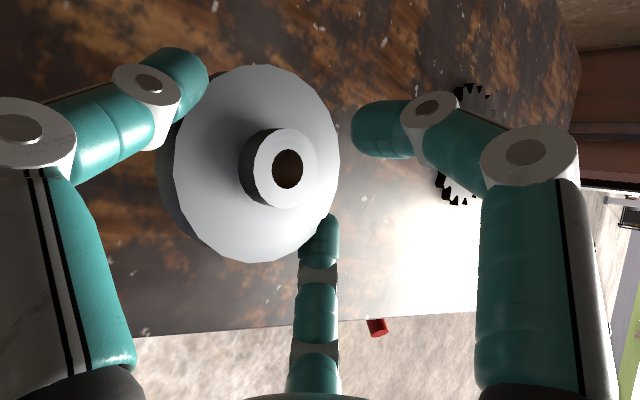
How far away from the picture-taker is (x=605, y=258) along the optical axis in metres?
6.639

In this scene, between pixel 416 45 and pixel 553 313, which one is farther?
pixel 416 45

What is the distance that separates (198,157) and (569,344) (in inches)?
4.05

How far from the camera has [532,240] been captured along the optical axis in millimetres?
61

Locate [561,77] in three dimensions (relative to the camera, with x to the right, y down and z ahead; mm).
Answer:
(337, -171, 511)

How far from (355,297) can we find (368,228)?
5.1 centimetres

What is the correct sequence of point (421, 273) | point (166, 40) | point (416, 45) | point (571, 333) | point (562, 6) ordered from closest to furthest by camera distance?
point (571, 333) < point (166, 40) < point (416, 45) < point (421, 273) < point (562, 6)

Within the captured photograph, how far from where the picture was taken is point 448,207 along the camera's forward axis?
339 mm

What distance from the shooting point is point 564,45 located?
1.636 ft

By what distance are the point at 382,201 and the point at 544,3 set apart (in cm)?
35.1

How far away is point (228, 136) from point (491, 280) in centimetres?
9.1

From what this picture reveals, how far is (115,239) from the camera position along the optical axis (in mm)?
147

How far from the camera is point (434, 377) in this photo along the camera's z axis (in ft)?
7.783

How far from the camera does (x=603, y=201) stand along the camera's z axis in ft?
18.315

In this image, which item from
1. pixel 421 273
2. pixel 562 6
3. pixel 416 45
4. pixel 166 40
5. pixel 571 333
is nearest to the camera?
pixel 571 333

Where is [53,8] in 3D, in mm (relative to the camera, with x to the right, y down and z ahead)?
(-89, -64, 123)

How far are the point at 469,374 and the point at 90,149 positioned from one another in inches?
128.56

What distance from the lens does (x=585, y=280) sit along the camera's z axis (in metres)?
0.056

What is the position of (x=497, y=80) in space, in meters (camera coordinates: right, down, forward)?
(0.179, -0.121, 0.370)

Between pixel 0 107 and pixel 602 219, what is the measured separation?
23.953 ft

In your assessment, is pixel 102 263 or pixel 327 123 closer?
pixel 102 263

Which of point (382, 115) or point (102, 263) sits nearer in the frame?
point (102, 263)

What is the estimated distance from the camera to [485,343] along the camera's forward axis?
0.057 metres
